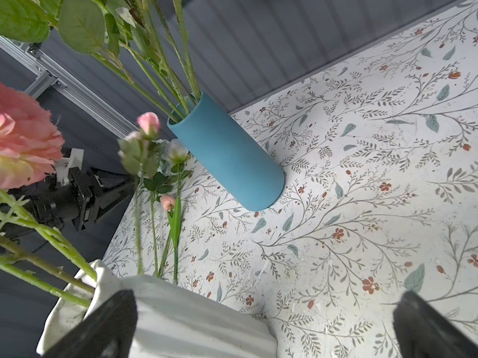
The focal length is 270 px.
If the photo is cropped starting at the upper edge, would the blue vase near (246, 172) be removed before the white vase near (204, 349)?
Yes.

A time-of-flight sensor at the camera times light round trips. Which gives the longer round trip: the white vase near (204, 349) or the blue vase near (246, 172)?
The blue vase.

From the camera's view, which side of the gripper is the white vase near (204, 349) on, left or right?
Left.

